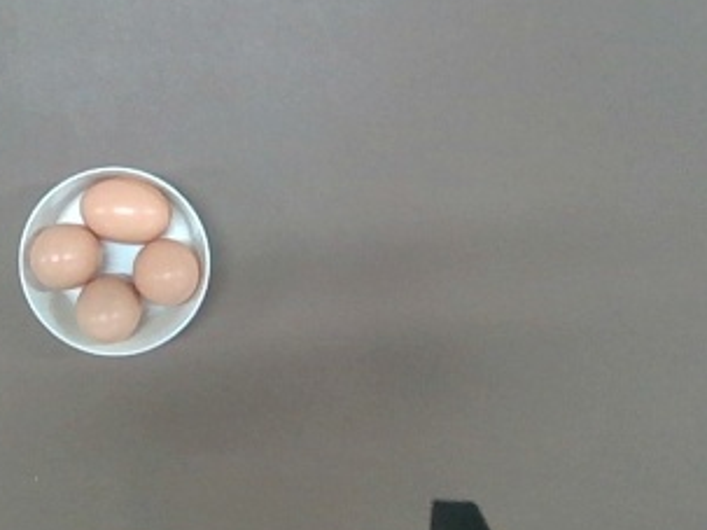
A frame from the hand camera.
Suppose the photo fades out column by column, beginning on the left. Is the white bowl at pixel column 57, row 208 gone before the middle of the picture? Return JSON.
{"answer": "yes"}
Suppose the image were accidentally flipped left-to-right. On which side of centre would the orange-brown egg at pixel column 110, row 309 then be, right or left? Return JSON.
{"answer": "right"}
If you stood where the camera is, facing the same way, which way, right or left, would you turn your head to look straight at the orange-brown egg at pixel column 110, row 309? Return JSON.
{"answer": "left"}
